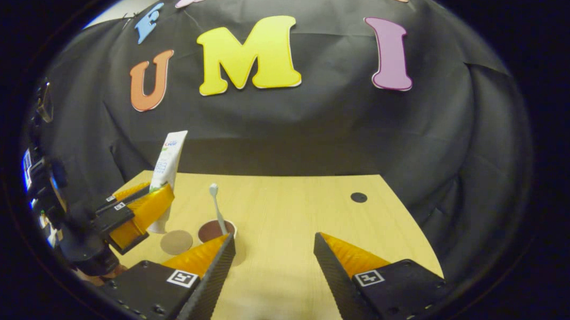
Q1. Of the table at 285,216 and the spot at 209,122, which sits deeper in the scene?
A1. the spot at 209,122

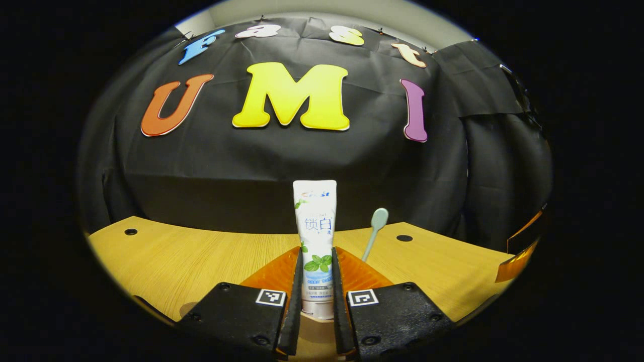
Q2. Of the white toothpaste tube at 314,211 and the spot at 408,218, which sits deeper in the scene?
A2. the spot at 408,218

